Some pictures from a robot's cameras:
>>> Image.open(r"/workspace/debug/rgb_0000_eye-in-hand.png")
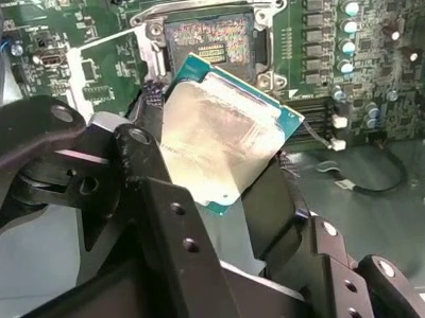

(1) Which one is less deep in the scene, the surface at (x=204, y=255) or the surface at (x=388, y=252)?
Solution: That would be the surface at (x=204, y=255).
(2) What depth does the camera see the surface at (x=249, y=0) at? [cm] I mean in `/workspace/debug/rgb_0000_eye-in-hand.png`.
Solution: The camera is 27.4 cm from the surface at (x=249, y=0).
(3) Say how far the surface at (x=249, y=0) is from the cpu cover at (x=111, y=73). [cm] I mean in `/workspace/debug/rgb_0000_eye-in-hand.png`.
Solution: Straight line: 10.8 cm.
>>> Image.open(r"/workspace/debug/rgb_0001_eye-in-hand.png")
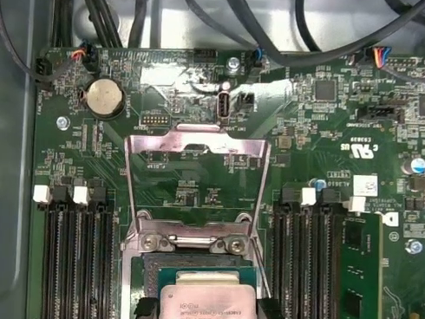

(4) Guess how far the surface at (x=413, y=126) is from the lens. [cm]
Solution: The camera is 20.0 cm from the surface at (x=413, y=126).
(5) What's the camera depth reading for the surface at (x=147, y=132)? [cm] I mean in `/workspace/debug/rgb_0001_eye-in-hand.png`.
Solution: I'd say 19.1 cm.
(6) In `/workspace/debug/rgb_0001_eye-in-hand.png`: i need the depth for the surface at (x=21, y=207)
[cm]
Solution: Looks like 17.6 cm.
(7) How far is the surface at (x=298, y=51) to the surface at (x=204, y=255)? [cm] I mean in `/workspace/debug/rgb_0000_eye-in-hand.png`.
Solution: Around 24.6 cm, point to point.
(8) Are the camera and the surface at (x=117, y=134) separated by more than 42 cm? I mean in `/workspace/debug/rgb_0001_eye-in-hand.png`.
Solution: no
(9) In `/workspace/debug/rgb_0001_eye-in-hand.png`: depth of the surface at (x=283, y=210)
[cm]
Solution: Looks like 18.6 cm.
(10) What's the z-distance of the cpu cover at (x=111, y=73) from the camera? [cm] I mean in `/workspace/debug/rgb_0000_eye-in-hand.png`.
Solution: It's roughly 30.0 cm from the lens.
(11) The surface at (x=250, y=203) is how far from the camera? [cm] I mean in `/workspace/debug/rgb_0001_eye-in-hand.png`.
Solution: 19.0 cm.
